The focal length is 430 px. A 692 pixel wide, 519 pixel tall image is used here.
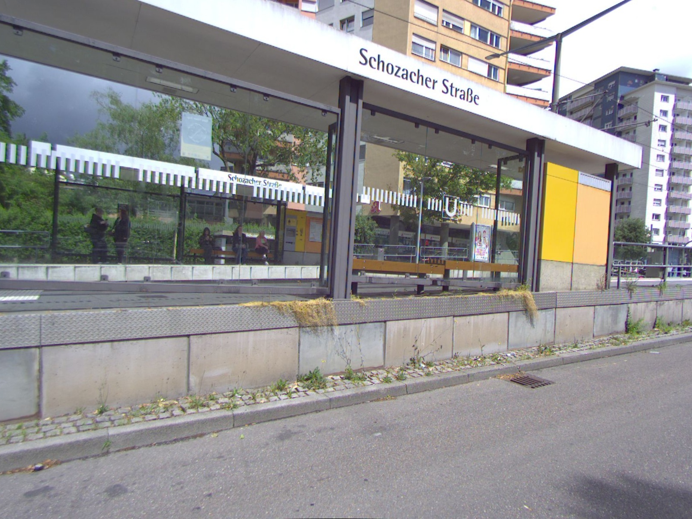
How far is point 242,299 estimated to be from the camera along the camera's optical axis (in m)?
4.70

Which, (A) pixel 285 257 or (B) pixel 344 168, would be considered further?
(A) pixel 285 257

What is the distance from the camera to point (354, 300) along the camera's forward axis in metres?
5.15

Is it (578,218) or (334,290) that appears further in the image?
(578,218)

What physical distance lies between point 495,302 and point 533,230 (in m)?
1.45

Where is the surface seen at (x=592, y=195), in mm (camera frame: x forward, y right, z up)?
(7948, 4546, 1142)

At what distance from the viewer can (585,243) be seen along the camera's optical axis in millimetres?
7837

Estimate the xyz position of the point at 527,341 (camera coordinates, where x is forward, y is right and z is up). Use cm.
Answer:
(691, 292, -127)

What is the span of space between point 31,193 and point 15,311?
31.8 metres

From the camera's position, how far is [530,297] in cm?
700

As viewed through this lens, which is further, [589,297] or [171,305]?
[589,297]

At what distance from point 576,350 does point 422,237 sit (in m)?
33.8

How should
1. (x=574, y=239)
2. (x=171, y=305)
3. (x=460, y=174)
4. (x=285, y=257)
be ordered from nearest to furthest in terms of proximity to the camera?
(x=171, y=305) → (x=574, y=239) → (x=285, y=257) → (x=460, y=174)

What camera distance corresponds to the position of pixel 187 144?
4.24 meters

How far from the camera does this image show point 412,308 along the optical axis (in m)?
5.59

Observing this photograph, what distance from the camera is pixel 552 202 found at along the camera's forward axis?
7.27m

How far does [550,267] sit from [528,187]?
1422 mm

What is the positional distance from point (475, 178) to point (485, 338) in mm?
25401

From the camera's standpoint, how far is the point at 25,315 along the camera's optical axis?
11.2ft

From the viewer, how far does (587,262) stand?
26.0 ft

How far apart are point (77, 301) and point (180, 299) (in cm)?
95

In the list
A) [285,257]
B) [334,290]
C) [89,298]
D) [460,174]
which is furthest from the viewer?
[460,174]

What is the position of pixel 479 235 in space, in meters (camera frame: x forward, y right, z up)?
(22.41, 7.00, 1.18)
